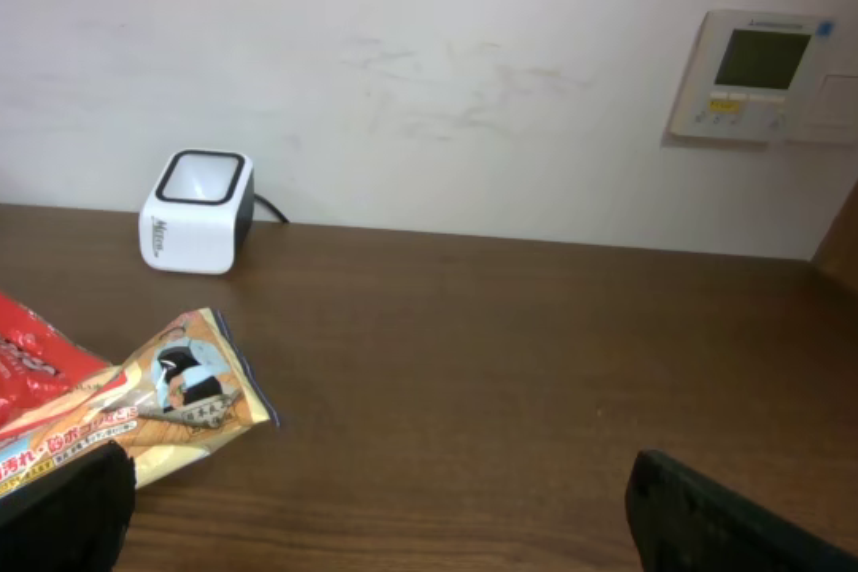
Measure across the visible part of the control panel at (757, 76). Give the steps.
Physical size ≈ 14.5 cm
Endpoints: (688, 71), (818, 82)
Size in pixels = √((818 - 688)² + (82 - 71)²) = 130 px
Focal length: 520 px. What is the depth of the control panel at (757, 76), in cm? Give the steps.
Distance = focal length · physical size / size in pixels = 520 · 14.5 / 130 = 58.0 cm
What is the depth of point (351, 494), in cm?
29.2
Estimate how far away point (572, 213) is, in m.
0.631
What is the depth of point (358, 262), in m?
0.550
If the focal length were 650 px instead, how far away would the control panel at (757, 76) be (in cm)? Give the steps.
Distance = focal length · physical size / size in pixels = 650 · 14.5 / 130 = 72.5 cm
